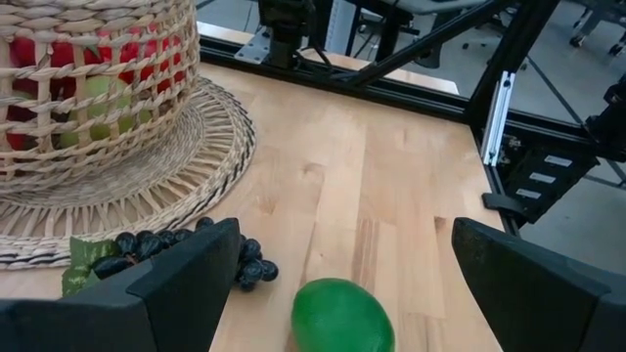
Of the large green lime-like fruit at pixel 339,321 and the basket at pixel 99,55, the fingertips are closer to the large green lime-like fruit.
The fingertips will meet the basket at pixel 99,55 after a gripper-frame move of 16.9 cm left, 6.2 cm up and 14.9 cm forward.
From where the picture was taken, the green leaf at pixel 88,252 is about 23.4 cm away.
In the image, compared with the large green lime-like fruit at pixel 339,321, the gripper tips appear higher.
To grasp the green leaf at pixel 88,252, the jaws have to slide left.
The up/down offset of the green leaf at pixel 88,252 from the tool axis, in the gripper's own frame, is 7.6 cm down.
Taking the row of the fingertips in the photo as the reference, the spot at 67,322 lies below it.
